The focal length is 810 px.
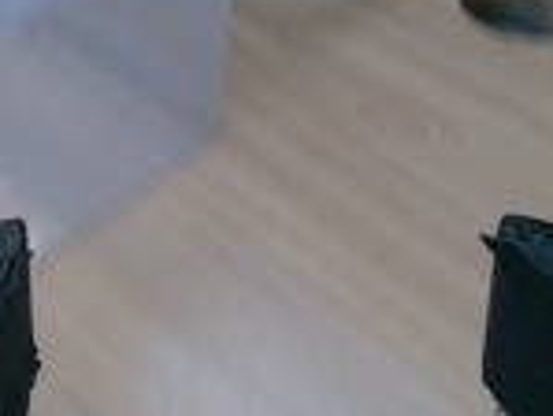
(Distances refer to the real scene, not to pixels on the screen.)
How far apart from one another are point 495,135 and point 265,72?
86mm

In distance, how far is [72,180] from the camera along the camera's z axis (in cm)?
25.9

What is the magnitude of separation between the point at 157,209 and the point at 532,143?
13.6 centimetres

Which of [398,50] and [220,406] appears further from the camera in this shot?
[398,50]

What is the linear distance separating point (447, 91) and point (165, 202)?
4.74 inches

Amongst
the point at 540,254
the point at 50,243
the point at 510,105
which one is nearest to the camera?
the point at 540,254

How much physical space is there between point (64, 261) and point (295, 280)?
0.226 feet

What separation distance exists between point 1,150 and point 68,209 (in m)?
0.04

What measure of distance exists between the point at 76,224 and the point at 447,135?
0.441 feet

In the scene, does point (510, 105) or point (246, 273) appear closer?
point (246, 273)

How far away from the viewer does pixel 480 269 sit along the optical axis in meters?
0.25

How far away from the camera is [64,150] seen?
26.7 centimetres

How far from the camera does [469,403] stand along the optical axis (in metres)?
0.22

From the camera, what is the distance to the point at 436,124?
11.71 inches

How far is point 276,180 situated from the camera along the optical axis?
0.884ft

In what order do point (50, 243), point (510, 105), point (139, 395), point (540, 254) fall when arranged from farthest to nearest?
1. point (510, 105)
2. point (50, 243)
3. point (139, 395)
4. point (540, 254)

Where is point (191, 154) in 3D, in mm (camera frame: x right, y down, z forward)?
(-30, -18, 273)

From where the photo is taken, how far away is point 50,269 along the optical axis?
0.770 ft

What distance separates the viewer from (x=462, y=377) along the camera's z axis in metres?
0.23

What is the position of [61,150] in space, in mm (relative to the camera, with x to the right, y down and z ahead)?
(-73, -19, 267)

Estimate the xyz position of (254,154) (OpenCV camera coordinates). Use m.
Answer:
(-0.008, -0.018, 0.277)

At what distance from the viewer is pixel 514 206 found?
0.27 meters
